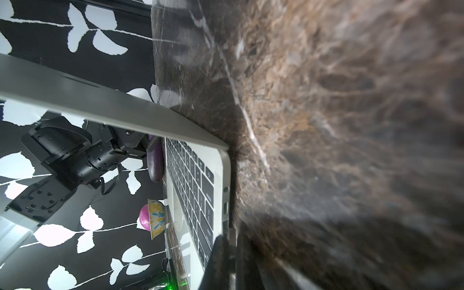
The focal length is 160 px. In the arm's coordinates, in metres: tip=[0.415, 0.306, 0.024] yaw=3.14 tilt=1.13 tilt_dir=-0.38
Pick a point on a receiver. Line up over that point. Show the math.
Receiver: at (232, 233)
Where the gripper would land: (244, 237)
Offset right in the image ~ -0.013 m
Offset up in the image ~ -0.004 m
Image right, in the arm's axes = (cos(yaw), sin(yaw)) = (cos(3.14), sin(3.14)) = (-1.000, 0.002)
Image up, in the arm's axes = (-sin(yaw), cos(yaw)) = (-0.002, -1.000)
Move = offset right * image right + offset up * image up = -0.013 * (-1.000, 0.002) + (-0.004) * (-0.002, -1.000) = (0.013, 0.004) m
Target = tip + move = (0.415, 0.306) + (0.013, 0.004) = (0.428, 0.310) m
Distance to move = sqrt(0.013**2 + 0.004**2) = 0.014 m
Lined up before the move (within 0.02 m)? 0.014 < 0.02, so yes
